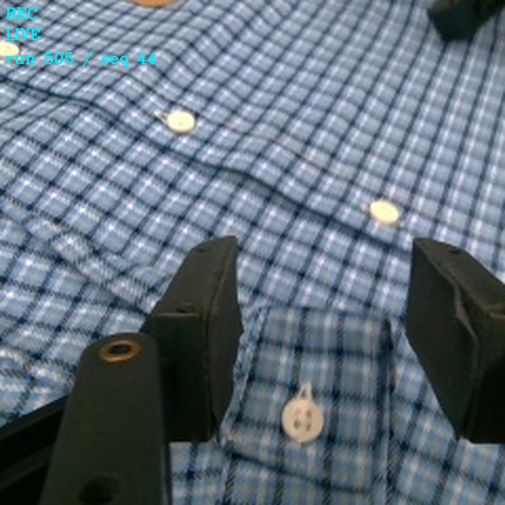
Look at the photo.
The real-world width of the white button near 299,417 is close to 1.0 cm.
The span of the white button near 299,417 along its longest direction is 1.5 cm.
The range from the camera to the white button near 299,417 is 11.5 cm.
